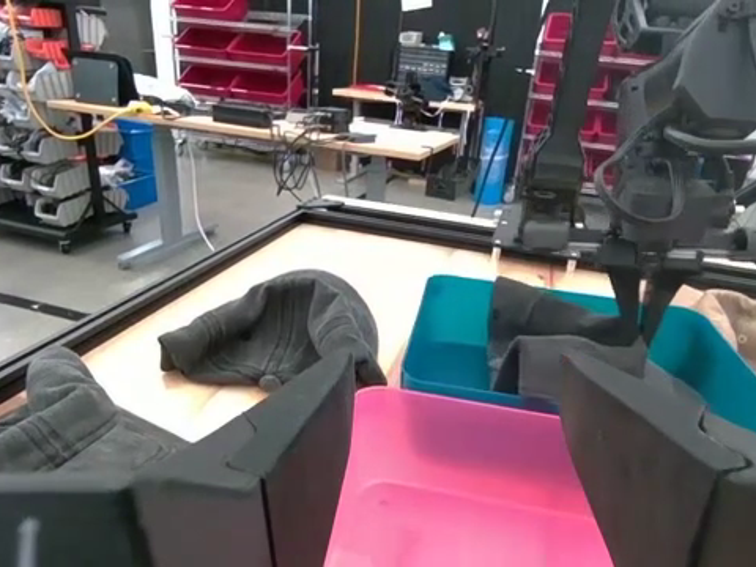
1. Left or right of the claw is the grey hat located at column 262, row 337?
I'd say left.
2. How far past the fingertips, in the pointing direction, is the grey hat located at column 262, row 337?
Around 29.9 cm forward.
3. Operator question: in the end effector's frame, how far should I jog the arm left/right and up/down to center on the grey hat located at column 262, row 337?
You'd move 14.0 cm left and 13.4 cm down.
